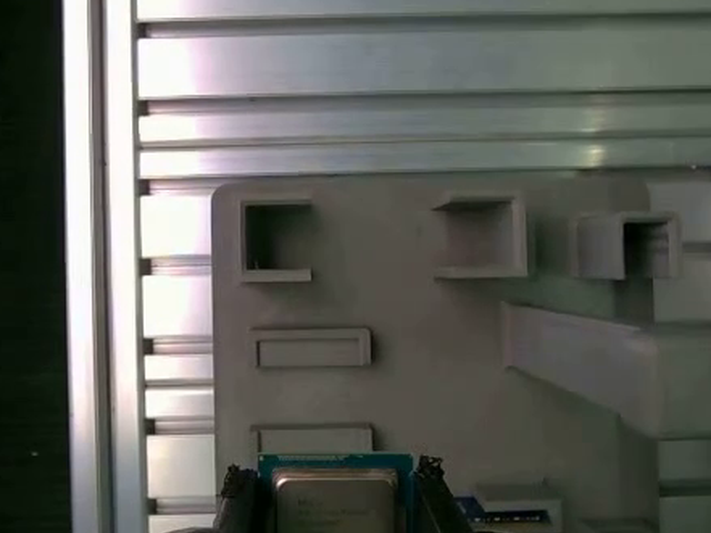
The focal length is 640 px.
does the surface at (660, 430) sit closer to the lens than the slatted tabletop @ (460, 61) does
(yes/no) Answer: Yes
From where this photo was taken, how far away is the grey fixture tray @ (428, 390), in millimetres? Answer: Close to 319 mm.
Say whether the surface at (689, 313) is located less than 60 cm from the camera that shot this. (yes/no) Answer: Yes
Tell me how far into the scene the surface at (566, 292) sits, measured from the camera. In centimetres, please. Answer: 32.6 cm.
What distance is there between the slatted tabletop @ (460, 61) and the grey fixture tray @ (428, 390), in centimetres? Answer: Around 16.6 cm.
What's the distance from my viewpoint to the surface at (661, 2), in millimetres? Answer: That's 335 mm.
